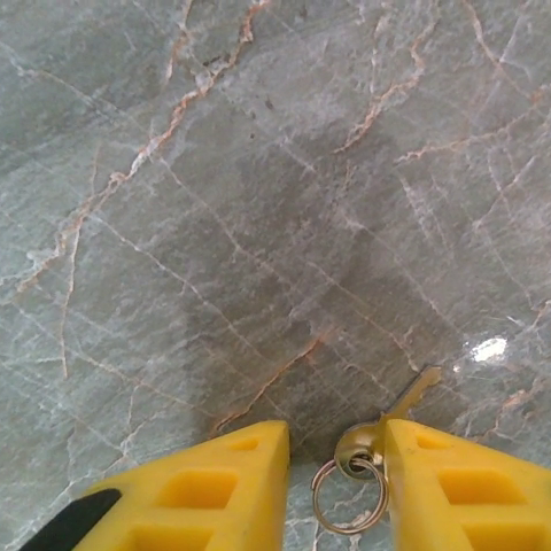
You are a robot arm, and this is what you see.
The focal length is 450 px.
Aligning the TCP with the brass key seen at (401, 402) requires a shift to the right.
